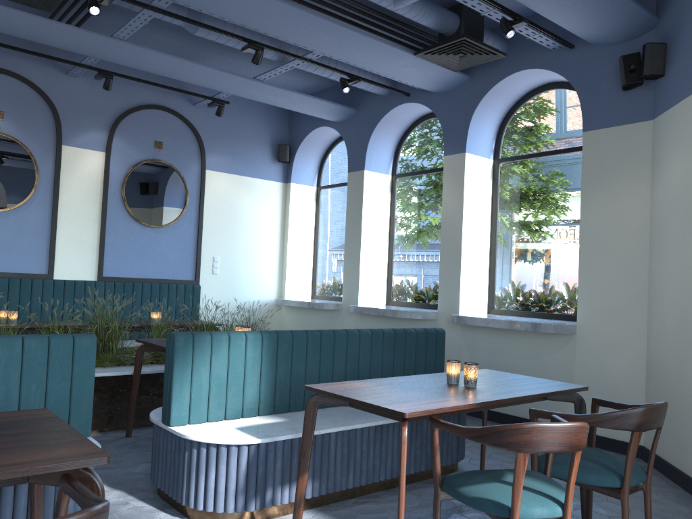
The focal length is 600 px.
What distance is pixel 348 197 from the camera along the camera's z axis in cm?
767

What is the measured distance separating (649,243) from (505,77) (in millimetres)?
2205

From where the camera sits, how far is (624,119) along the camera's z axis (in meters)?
4.97

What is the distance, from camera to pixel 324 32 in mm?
5160

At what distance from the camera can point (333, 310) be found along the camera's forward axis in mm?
7763

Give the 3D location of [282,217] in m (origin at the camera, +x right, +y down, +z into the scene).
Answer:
(-0.92, -0.61, 8.75)

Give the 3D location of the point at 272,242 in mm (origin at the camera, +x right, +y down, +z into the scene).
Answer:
(-1056, -248, 8635)

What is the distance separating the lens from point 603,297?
501 cm

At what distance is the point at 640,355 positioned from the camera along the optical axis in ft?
15.6

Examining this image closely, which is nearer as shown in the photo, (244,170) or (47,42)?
(47,42)

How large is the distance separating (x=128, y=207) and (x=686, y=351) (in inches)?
238

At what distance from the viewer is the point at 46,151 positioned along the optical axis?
6719 mm

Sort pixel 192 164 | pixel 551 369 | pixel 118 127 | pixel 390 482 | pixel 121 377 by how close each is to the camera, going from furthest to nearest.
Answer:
pixel 192 164
pixel 118 127
pixel 551 369
pixel 121 377
pixel 390 482

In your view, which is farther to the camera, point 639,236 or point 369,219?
point 369,219

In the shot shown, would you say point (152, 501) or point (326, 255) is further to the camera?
point (326, 255)

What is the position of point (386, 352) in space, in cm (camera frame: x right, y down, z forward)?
(29, 65, 421)

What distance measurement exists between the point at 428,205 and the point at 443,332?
295 centimetres

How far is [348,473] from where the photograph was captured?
136 inches

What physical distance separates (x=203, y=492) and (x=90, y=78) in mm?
5653

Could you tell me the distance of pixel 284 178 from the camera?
28.8 feet

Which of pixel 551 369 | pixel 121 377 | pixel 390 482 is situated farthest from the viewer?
pixel 551 369

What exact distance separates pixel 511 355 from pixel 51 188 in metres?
5.29

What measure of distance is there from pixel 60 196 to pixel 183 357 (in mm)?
4467
